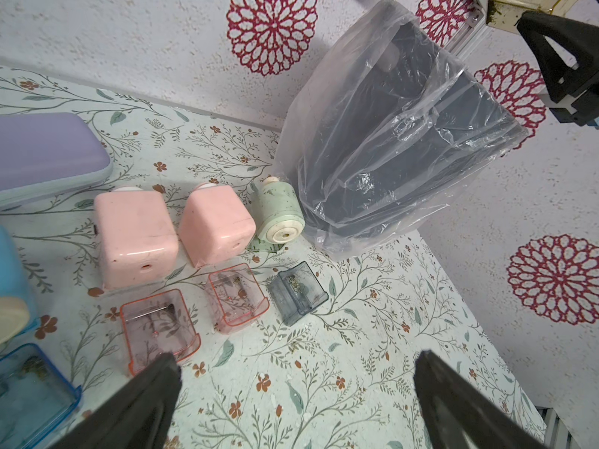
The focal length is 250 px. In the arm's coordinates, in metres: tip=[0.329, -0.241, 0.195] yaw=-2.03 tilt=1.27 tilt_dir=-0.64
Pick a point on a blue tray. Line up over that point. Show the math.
Blue tray: pixel (20, 398)
Going straight down, the gripper lands at: (193, 424)
Error right in the picture ~ -0.120 m
Error up in the picture ~ 0.006 m
Picture right, in the arm's axes = (cos(yaw), sin(yaw)) = (cos(-2.03), sin(-2.03)) = (-0.443, -0.896)
Picture up, in the arm's axes = (-sin(yaw), cos(yaw)) = (0.896, -0.443)
Move = error right * picture right + error up * picture up = -0.120 * (-0.443, -0.896) + 0.006 * (0.896, -0.443) = (0.059, 0.105) m
New position = tip + move = (0.329, -0.241) + (0.059, 0.105) = (0.388, -0.136) m
Distance to move = sqrt(0.059**2 + 0.105**2) = 0.120 m
Already lined up (within 0.02 m)? 0.120 >= 0.02, so no
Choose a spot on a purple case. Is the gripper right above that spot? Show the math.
Purple case: pixel (32, 156)
Going straight down, the gripper lands at: (193, 424)
Error right in the picture ~ -0.201 m
Error up in the picture ~ 0.166 m
Picture right, in the arm's axes = (cos(yaw), sin(yaw)) = (cos(-2.03), sin(-2.03)) = (-0.443, -0.896)
Picture up, in the arm's axes = (-sin(yaw), cos(yaw)) = (0.896, -0.443)
Move = error right * picture right + error up * picture up = -0.201 * (-0.443, -0.896) + 0.166 * (0.896, -0.443) = (0.238, 0.107) m
New position = tip + move = (0.329, -0.241) + (0.238, 0.107) = (0.567, -0.134) m
Distance to move = sqrt(0.238**2 + 0.107**2) = 0.261 m
Lined up (within 0.02 m)? 0.261 >= 0.02, so no
